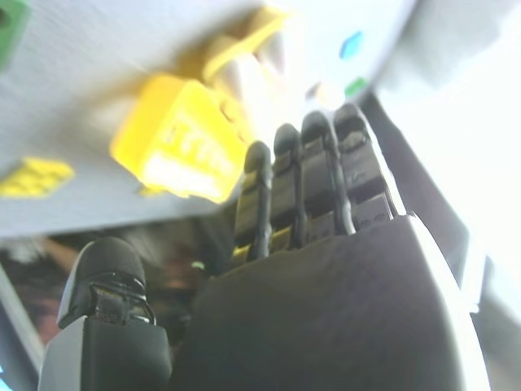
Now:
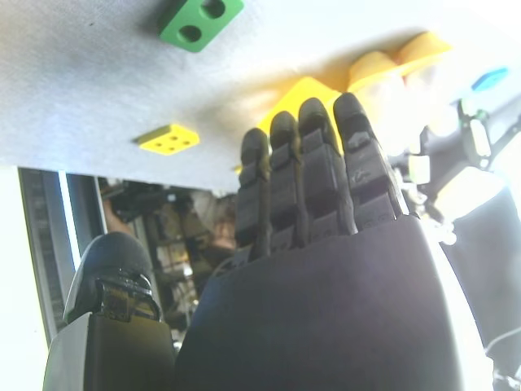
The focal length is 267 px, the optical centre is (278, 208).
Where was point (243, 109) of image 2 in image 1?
[107, 124]
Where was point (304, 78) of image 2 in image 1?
[159, 76]
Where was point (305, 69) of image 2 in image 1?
[151, 66]
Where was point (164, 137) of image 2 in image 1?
[23, 176]
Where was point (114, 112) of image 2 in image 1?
out of view
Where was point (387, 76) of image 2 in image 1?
[237, 55]
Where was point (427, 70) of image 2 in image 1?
[274, 40]
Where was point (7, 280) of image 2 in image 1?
out of view
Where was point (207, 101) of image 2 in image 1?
[55, 124]
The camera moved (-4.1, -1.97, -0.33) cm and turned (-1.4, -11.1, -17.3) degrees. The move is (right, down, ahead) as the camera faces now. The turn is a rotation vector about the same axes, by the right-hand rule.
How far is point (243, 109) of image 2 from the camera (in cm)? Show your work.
Match in image 1: (107, 124)
Lens distortion: small
With the camera's turn undone = (107, 124) rotated by (1.4, 11.1, 17.3) degrees = (201, 88)
Disparity in x = 201 - 243 = -42 px
Pixels from centre = 201 - 278 = -77 px
Depth = (focal length * move right - pixels from centre * move ahead) / disparity = (267 * (-4.1) - (-77) * (-0.33)) / (-42) = (-1094.7 - 25.41) / (-42) = -1120.11 / (-42) = 26.7 cm
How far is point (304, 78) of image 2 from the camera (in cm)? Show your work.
Match in image 1: (159, 76)
Lens distortion: small
With the camera's turn undone = (159, 76) rotated by (1.4, 11.1, 17.3) degrees = (258, 54)
Disparity in x = 258 - 304 = -46 px
Pixels from centre = 258 - 278 = -20 px
Depth = (focal length * move right - pixels from centre * move ahead) / disparity = (267 * (-4.1) - (-20) * (-0.33)) / (-46) = (-1094.7 - 6.6) / (-46) = -1101.3 / (-46) = 23.9 cm
